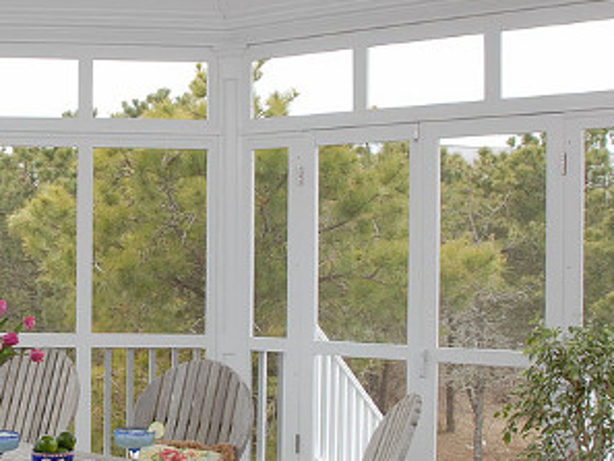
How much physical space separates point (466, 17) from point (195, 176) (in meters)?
1.85

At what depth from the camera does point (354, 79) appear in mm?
6323

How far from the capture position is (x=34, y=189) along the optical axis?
643 cm

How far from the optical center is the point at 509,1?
5.87 metres

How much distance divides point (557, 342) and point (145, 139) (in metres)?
2.73

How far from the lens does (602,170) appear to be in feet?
18.8

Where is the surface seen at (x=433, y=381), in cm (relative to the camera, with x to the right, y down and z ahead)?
(69, 83, 601)

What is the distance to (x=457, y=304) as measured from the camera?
598cm

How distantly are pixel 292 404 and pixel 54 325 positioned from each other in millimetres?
1511

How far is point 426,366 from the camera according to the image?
6014mm

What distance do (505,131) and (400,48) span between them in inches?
31.5

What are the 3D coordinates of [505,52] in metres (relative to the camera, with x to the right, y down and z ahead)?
(1.05, -0.95, 5.93)

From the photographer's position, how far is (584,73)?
18.9 feet

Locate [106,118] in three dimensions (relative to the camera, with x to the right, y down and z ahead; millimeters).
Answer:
(-1218, -679, 6482)

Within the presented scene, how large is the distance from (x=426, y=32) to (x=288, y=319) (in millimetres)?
1844

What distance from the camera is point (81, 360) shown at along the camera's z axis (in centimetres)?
642

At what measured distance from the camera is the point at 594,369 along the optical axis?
16.4 feet

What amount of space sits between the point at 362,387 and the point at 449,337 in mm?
621
